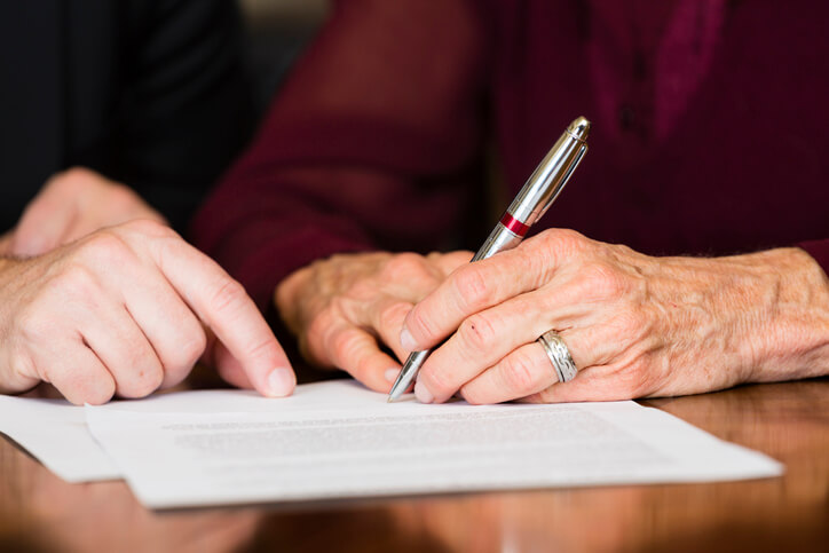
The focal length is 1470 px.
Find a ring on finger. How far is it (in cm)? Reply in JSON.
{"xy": [559, 355], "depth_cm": 58.7}
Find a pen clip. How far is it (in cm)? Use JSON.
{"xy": [565, 179], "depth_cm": 61.5}
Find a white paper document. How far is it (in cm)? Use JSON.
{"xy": [395, 444], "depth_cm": 52.4}
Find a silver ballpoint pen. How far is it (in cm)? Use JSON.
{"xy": [519, 218], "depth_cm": 60.9}
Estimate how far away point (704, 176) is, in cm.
84.7
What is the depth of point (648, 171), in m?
0.881
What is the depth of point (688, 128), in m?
0.850
